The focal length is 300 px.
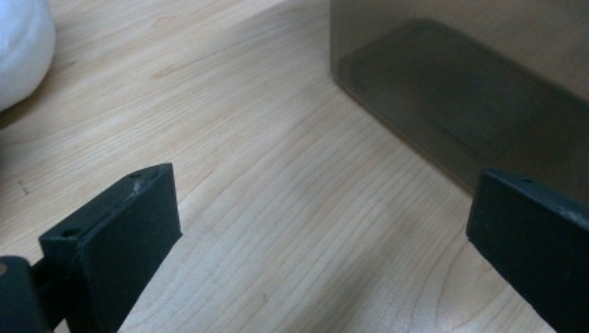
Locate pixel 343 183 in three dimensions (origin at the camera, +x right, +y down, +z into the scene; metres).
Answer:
(0.027, 0.009, 0.167)

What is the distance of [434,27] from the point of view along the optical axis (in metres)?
0.25

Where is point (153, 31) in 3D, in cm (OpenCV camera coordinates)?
(-11.3, -10.9, 24.1)

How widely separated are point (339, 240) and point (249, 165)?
2.56 inches

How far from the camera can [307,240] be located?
149 millimetres

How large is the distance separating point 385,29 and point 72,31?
251mm

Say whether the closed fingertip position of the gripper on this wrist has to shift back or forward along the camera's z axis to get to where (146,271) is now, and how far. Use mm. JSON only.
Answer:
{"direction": "back", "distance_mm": 37}

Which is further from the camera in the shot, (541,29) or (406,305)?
(541,29)

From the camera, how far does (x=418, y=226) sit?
154 millimetres

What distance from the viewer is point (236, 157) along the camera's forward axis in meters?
0.17

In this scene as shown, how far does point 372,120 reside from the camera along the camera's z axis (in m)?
0.19

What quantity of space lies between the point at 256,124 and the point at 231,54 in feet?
0.24

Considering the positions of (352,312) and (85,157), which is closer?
(352,312)

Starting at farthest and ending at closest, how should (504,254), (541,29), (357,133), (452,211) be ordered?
(541,29)
(357,133)
(452,211)
(504,254)

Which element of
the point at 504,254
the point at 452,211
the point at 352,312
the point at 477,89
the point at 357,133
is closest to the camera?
the point at 504,254

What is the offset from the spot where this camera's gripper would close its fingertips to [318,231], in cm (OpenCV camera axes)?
(0.3, 2.5, 3.8)

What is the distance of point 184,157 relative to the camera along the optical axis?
0.17 meters

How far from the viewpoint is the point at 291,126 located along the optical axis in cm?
18.8

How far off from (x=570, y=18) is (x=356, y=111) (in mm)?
225

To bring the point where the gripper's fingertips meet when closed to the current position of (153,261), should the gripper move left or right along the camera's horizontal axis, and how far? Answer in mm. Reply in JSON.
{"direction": "left", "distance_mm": 47}

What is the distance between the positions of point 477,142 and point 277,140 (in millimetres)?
121

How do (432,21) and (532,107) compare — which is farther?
(432,21)

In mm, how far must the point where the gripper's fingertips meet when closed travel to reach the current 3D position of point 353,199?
54

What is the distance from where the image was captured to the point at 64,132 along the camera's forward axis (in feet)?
0.60

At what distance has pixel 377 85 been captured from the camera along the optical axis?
20.7cm

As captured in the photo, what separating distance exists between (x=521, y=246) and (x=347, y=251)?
8.1 cm

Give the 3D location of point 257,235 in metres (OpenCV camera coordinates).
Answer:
(-0.018, 0.034, 0.150)
